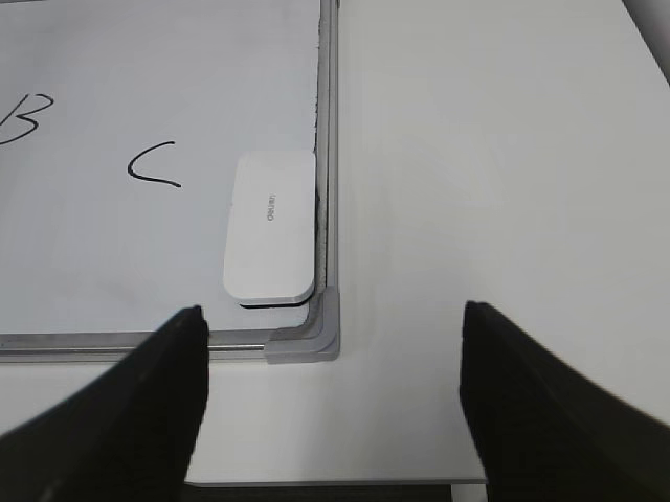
(1) how much deeper in the frame is the spot at (558, 138) than the spot at (630, 393)
Roughly is fine.
Solution: 5 inches
(2) From this vantage point, how far off is the spot at (163, 201)? Roughly is fine.
Solution: 17 inches
(3) How far does the camera sit from the spot at (76, 337)? Roughly is fine.
Solution: 14 inches
(4) distance the spot at (163, 201) and the spot at (630, 393)
Roughly is fine.
Solution: 14 inches
(5) How far away from the viewer does the spot at (607, 204) sit? Roughly is fine.
Solution: 16 inches
(6) What's the z-distance of the spot at (497, 289) from the camera? Roughly is fine.
Solution: 15 inches
